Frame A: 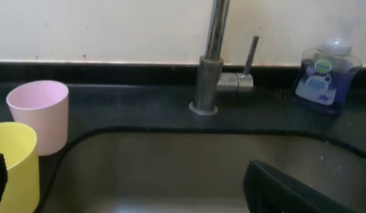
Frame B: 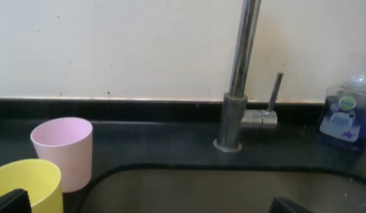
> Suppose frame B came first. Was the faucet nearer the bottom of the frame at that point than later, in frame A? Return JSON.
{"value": "yes"}
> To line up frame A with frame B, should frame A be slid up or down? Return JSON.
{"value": "down"}
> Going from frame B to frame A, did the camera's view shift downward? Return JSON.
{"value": "yes"}
